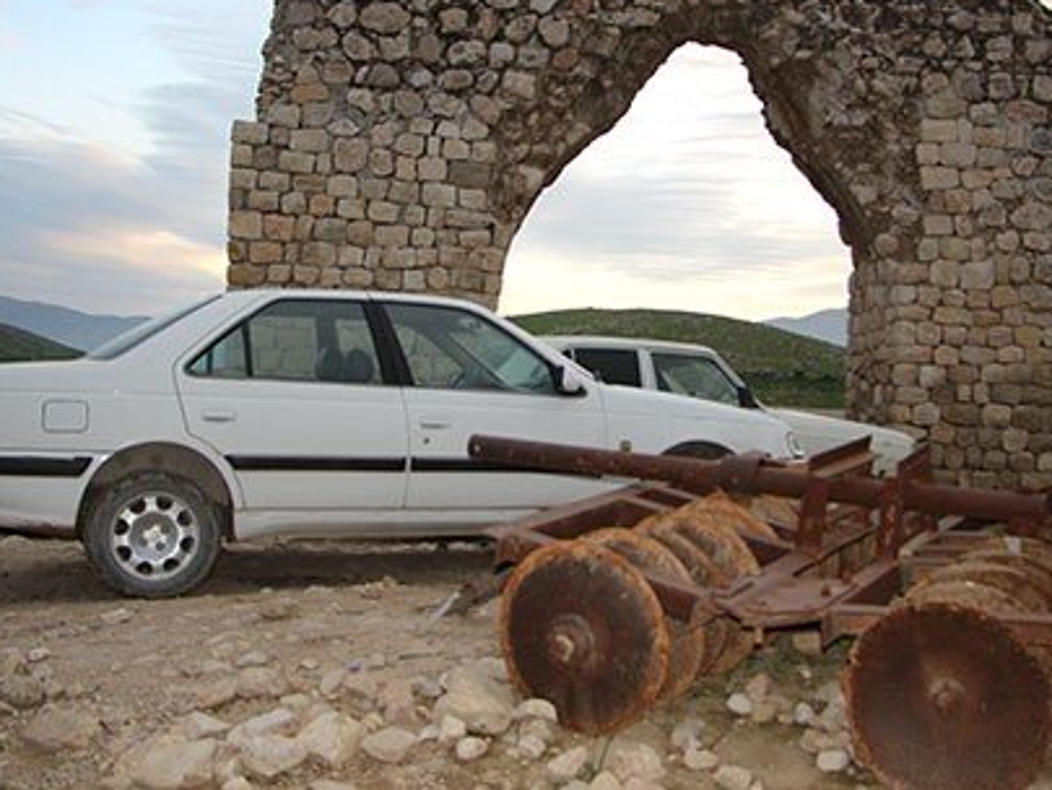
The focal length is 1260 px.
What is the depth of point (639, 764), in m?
4.043
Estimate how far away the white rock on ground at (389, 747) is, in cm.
403.9
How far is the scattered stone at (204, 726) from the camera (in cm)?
415.6
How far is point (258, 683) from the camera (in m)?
4.492
